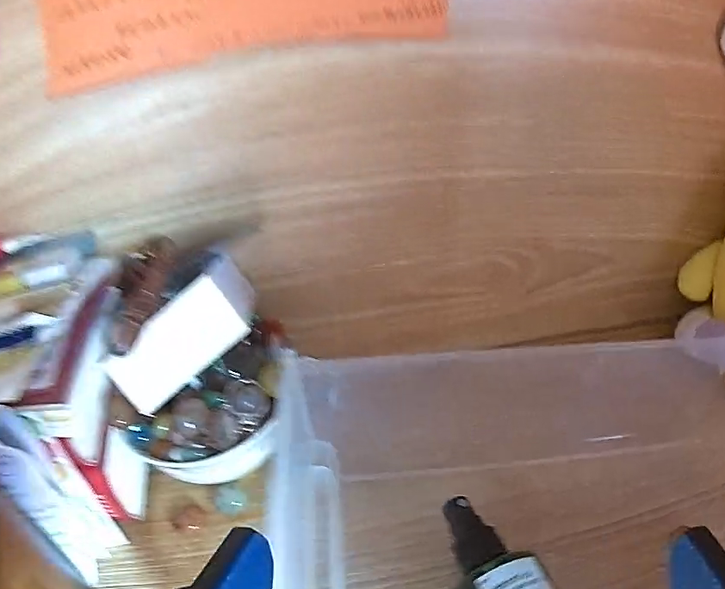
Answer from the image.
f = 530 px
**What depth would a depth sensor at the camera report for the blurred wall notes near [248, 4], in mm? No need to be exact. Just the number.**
233

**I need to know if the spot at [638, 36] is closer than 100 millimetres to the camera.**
No.

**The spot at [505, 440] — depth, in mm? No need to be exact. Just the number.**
285

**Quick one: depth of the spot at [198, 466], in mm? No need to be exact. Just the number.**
241

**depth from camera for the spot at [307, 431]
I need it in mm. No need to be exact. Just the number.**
268

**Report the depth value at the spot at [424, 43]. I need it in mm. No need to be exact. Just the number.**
257

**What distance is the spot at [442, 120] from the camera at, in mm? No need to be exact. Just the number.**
282

